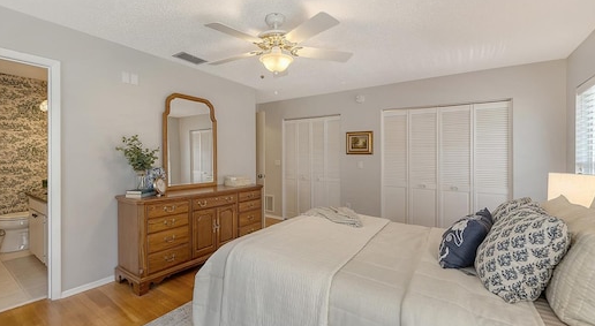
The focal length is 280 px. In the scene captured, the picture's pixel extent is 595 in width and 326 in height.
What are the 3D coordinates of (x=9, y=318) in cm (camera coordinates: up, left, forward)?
(-123, 228, 198)

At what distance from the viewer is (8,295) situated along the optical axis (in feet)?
7.49

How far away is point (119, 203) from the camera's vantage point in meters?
2.71

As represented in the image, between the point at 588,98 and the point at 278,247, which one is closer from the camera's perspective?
the point at 278,247

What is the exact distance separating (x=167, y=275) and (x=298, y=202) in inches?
126

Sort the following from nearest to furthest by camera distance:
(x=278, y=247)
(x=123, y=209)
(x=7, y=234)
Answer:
(x=278, y=247) → (x=123, y=209) → (x=7, y=234)

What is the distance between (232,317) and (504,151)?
4.11 m

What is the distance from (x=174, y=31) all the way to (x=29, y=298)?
9.01ft

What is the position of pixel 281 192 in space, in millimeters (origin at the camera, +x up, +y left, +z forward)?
(-624, 353, 5742)

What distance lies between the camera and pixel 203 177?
3.62 metres

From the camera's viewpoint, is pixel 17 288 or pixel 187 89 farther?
pixel 187 89

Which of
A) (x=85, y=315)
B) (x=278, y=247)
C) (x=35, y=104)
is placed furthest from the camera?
(x=35, y=104)

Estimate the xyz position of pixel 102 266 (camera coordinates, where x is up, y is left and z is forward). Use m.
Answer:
(-1.05, 1.99, 2.63)

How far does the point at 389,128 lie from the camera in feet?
15.4

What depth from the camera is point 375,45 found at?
300cm

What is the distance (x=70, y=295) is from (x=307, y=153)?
162 inches

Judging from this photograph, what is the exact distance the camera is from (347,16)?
236 cm

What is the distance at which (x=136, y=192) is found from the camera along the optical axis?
2686 mm

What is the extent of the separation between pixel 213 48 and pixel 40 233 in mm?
2894

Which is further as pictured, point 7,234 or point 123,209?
point 7,234

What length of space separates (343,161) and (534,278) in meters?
3.87

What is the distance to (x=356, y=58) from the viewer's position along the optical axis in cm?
337

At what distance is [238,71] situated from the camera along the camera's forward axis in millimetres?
3758
